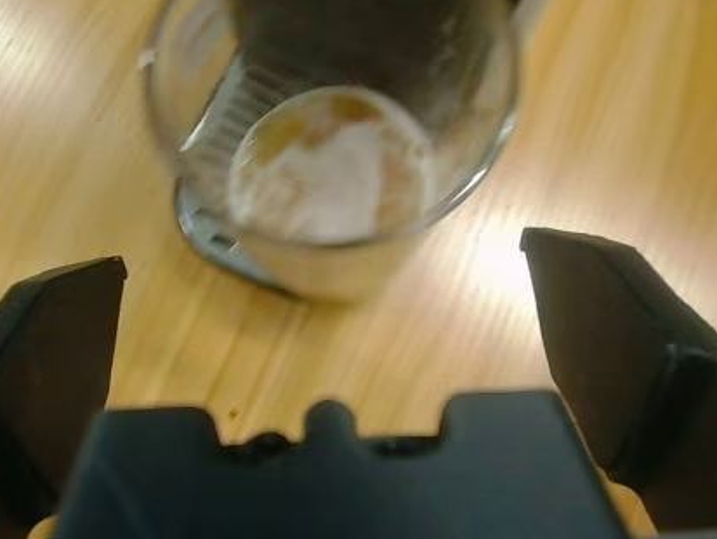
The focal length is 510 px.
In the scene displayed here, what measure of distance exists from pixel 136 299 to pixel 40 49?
12.2 cm

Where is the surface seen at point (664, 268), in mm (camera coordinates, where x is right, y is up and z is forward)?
(119, 0, 210)

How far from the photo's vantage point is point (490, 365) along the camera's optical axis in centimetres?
19.9

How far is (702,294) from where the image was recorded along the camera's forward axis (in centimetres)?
20.8

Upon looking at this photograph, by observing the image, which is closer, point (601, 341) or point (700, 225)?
point (601, 341)

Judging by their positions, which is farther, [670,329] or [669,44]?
[669,44]

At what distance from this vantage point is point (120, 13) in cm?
22.7

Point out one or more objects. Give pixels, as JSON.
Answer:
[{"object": "tumbler", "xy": [328, 98]}, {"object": "little amber-brown coffee", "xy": [328, 171]}]

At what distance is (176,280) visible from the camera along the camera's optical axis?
20.1 cm

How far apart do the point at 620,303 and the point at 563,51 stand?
0.577 ft

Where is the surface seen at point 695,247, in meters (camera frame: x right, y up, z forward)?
(0.132, 0.008, 0.212)

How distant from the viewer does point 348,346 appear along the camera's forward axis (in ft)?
0.65

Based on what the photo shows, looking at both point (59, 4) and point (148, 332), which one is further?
point (59, 4)

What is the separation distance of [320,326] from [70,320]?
0.376ft

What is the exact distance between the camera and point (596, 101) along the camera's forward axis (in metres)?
0.23

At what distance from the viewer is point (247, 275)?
0.18 metres

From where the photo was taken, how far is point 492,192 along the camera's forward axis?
0.704ft

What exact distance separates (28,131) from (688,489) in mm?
250
